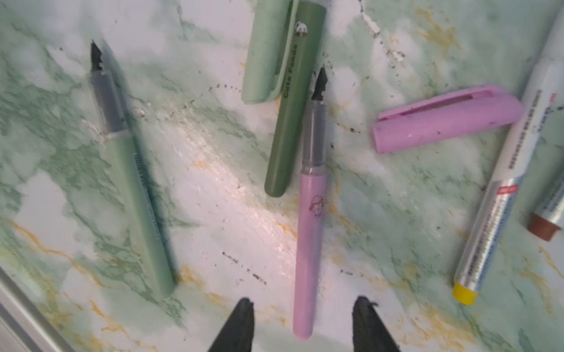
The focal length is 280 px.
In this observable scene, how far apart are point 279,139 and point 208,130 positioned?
0.038 meters

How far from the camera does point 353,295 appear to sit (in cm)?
14.5

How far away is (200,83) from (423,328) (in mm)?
157

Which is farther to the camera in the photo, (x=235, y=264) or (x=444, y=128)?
(x=235, y=264)

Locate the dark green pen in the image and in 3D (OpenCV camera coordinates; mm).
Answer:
(297, 95), at (7, -33, 118)

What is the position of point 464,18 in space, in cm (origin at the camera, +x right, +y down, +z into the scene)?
(7.6, -6.2, 10.7)

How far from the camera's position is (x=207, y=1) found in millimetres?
125

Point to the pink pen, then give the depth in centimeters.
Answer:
(311, 213), 12.8 centimeters

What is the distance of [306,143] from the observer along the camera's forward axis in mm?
124

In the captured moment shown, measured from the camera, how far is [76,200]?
162 millimetres

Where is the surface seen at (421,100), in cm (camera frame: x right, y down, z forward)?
(6.2, -3.1, 11.8)

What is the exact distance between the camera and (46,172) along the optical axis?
16.1cm

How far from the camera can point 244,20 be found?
12.4 centimetres

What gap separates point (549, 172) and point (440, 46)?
0.071 meters

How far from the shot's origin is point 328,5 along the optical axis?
11.4 cm

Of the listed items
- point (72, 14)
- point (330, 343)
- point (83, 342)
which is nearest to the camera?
point (330, 343)

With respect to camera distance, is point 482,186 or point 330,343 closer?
point 330,343

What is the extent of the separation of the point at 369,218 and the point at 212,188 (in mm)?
79

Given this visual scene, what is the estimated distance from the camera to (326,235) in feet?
0.461
